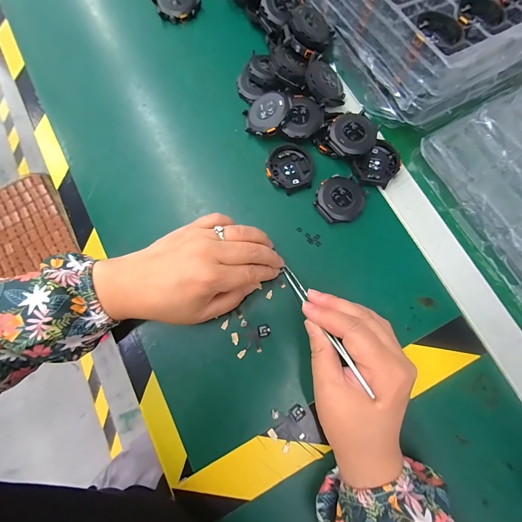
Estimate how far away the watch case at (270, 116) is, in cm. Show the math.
Endpoints: (243, 113), (288, 113)
Physical size: about 4.8 cm
Size in the image = 288 - 243 = 45 px
Focal length: about 270 px
Depth = focal length * physical size / size in the image = 270 * 4.8 / 45 = 28.8 cm
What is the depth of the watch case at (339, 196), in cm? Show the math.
Endpoints: (314, 201), (365, 201)
Physical size: about 5.4 cm
Size in the image = 365 - 314 = 51 px
Depth = focal length * physical size / size in the image = 270 * 5.4 / 51 = 28.6 cm
